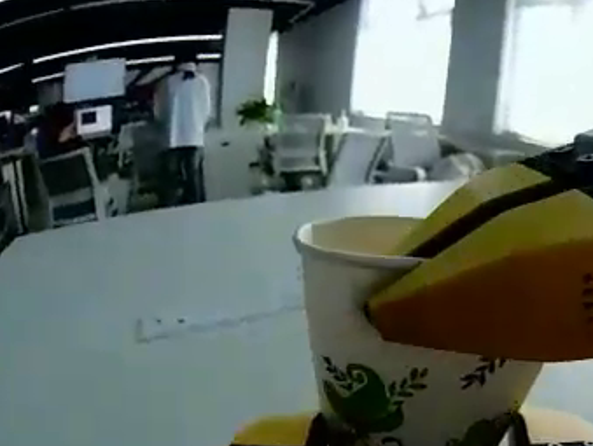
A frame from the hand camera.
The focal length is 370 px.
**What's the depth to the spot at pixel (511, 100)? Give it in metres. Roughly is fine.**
2.3

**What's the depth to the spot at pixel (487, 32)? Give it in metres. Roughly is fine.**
2.4

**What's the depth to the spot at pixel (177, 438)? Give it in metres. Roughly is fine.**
0.3

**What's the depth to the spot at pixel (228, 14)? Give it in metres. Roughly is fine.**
5.1

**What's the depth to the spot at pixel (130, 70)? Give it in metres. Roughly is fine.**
5.0

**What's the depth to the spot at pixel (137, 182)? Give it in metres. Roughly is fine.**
2.9

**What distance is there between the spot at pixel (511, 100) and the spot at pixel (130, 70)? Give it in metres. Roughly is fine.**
5.2

